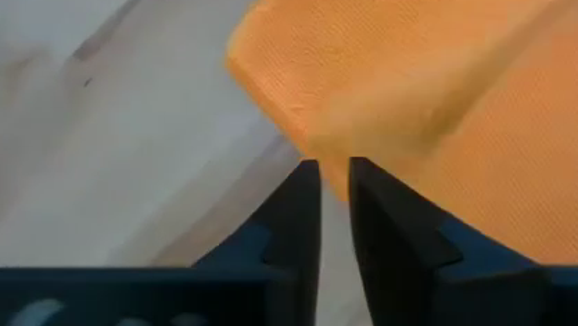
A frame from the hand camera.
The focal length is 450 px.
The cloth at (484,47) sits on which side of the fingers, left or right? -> right
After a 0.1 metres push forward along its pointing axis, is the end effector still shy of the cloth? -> no
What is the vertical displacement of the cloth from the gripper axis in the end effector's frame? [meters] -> up by 0.015 metres
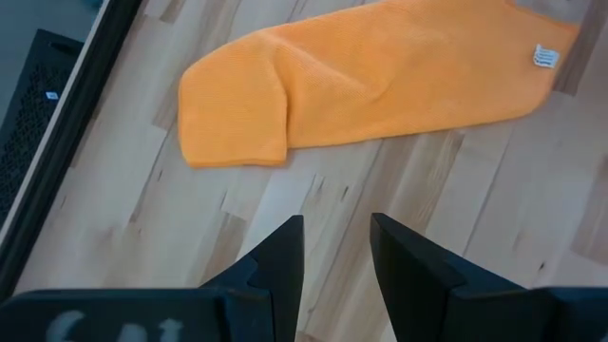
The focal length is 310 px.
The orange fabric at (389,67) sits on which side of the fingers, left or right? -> right
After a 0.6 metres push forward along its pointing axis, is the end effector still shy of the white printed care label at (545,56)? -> no
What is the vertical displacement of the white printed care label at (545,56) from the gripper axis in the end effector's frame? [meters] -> up by 0.063 metres
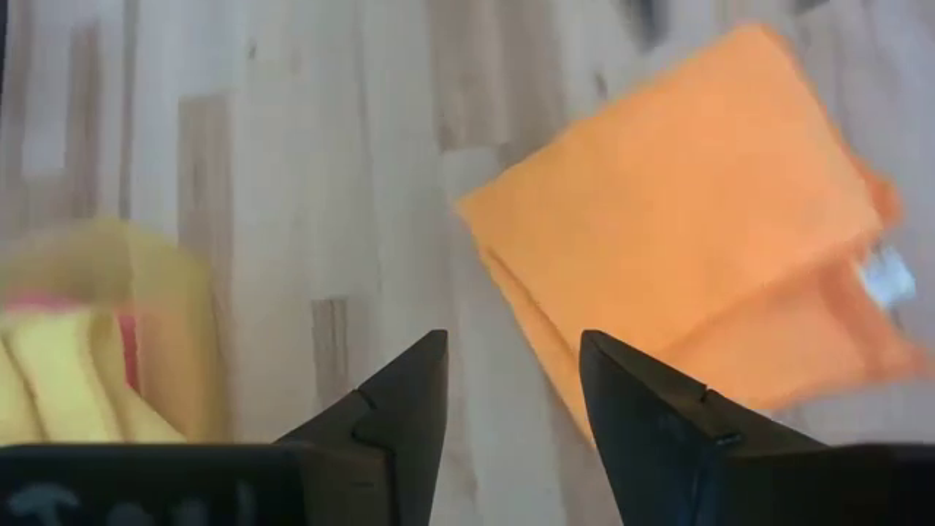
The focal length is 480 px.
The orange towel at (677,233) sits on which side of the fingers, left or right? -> right
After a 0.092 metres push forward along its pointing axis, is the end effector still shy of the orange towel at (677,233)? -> yes
